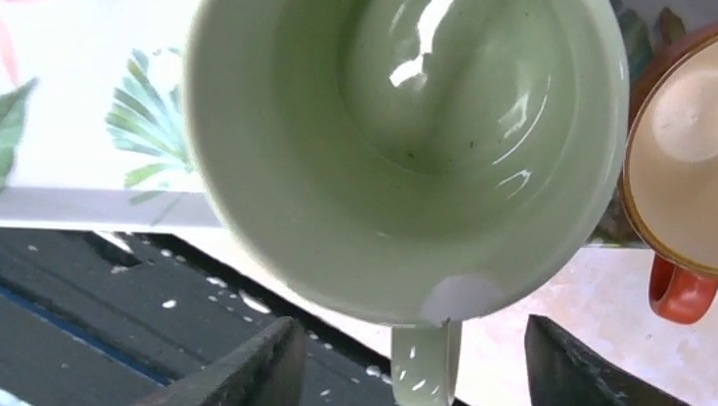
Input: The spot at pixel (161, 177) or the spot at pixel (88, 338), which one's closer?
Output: the spot at pixel (161, 177)
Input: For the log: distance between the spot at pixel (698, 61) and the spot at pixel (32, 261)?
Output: 27.2 centimetres
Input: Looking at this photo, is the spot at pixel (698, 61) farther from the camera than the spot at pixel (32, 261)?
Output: no
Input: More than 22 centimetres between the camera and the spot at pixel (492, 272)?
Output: no
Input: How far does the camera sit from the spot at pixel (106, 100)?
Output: 22.7 centimetres
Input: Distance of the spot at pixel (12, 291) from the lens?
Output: 27.2 centimetres
